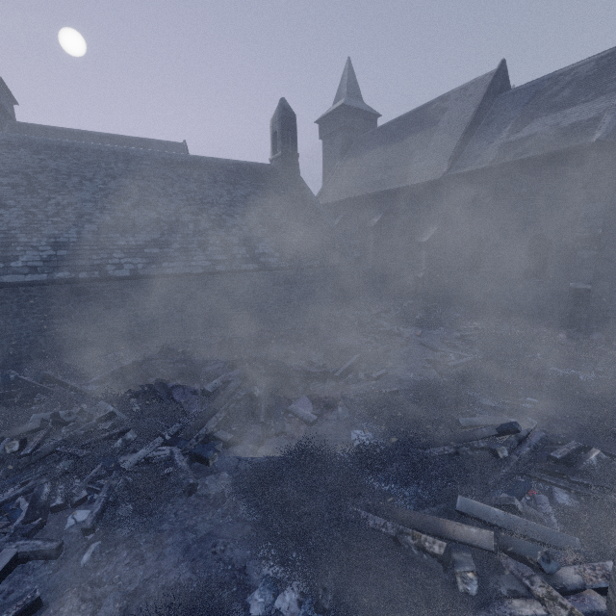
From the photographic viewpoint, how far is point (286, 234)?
16.4 metres

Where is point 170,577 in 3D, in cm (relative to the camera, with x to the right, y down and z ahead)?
(-163, 320, 366)

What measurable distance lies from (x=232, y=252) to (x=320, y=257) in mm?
4424

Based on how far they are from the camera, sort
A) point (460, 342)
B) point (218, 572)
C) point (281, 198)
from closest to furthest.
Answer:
point (218, 572)
point (460, 342)
point (281, 198)

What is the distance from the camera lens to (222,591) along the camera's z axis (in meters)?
3.42

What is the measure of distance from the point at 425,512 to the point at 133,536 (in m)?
4.03

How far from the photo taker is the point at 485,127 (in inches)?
642

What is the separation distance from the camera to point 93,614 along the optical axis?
3.30 metres

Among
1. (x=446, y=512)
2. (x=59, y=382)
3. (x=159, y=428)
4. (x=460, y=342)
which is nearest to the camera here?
(x=446, y=512)

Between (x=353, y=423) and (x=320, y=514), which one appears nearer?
(x=320, y=514)

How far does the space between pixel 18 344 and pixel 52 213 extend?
5.25 metres

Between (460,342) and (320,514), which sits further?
(460,342)

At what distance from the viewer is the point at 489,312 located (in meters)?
15.4

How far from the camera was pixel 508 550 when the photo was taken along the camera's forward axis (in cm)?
346

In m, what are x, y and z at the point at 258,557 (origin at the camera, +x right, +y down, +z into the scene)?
(-0.62, 3.13, 3.86)

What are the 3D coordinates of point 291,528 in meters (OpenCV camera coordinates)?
(-0.22, 2.92, 4.07)

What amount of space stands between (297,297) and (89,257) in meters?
8.83

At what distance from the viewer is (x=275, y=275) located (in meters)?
14.8

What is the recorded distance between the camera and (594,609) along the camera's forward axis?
2848 millimetres

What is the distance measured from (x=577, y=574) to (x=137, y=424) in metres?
7.04

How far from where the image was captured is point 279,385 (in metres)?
7.84

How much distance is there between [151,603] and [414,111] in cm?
2723

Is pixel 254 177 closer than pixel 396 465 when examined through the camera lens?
No
